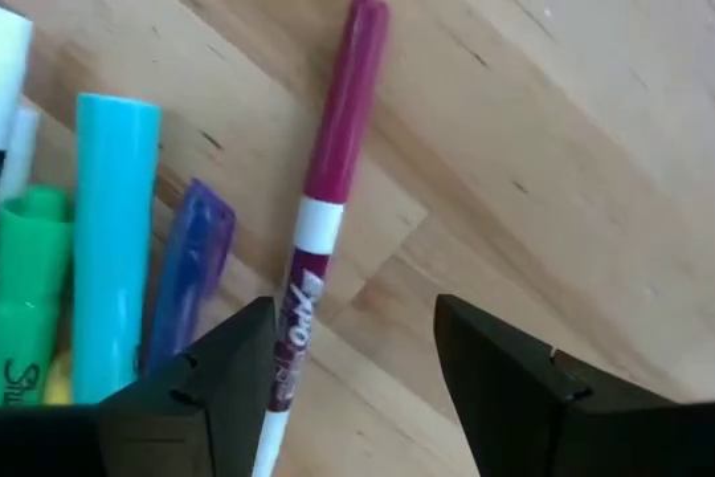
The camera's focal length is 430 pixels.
To move the cyan marker at (114, 227) toward the middle of the image, do I slide it right or left?

right

After a horizontal flip of this frame, like a selfie preview, where would the cyan marker at (114, 227) appear: left or right?

right

Between the claim that the blue marker at (186, 270) is further left than the green marker at (27, 292) and the claim that the green marker at (27, 292) is further left than the blue marker at (186, 270), which is correct, the first claim or the second claim?

the second claim

Gripper yanks the blue marker at (186, 270) sideways, camera view: which way does it go, right or left?

right

If a scanner moves across this frame right to left, which of the magenta marker at (331, 172) or the green marker at (27, 292) gets scanned earlier?

the magenta marker

